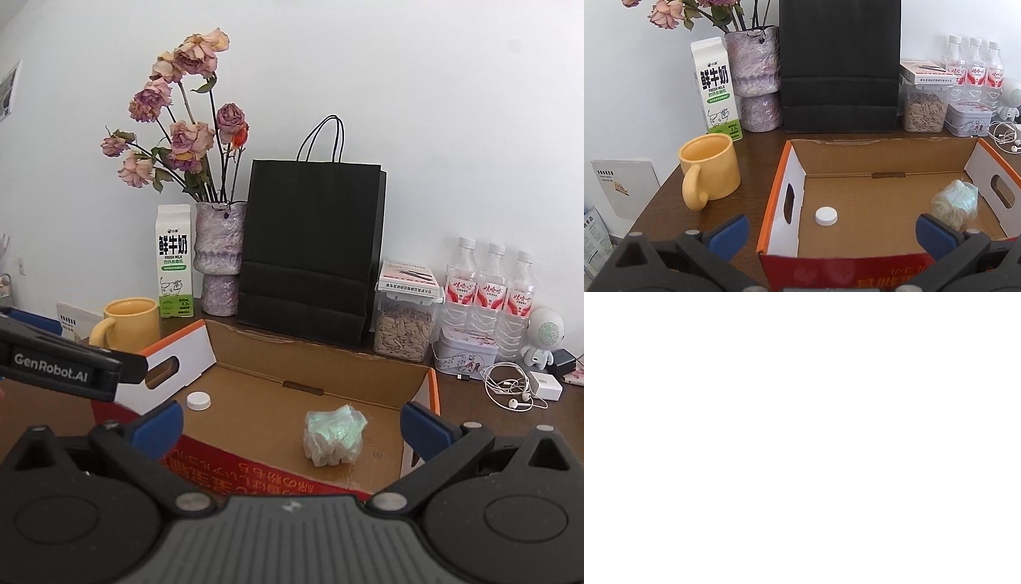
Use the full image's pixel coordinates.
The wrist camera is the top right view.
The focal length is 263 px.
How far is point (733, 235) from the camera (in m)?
0.12
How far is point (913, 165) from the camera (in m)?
0.43
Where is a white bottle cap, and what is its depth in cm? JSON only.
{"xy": [826, 216], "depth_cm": 34.7}
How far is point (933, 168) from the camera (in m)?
0.44
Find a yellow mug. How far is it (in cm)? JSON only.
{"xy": [710, 168], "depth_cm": 36.1}
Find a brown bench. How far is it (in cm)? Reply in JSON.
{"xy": [750, 198], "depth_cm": 39.7}
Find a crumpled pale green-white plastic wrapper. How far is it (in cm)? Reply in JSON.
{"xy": [958, 202], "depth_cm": 29.4}
